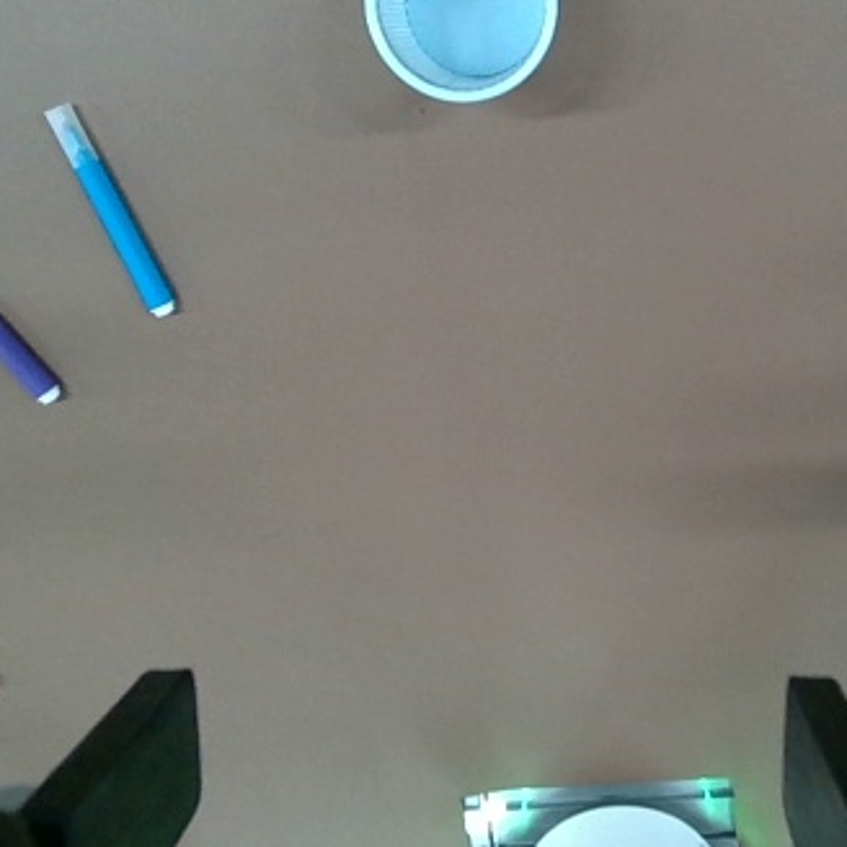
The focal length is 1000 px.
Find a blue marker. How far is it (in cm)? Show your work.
Position in the image: (102, 189)
Edge pixels: (57, 105), (166, 313)
Size in the image = √((166 − 57)² + (313 − 105)²) = 235 px
Real size ≈ 13.4 cm
Distance from the camera = focal length × real size / size in the image = 1000 × 13.4 / 235 = 57.0 cm
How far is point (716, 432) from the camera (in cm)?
63.6
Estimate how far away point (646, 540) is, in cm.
65.9
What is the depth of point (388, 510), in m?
0.65
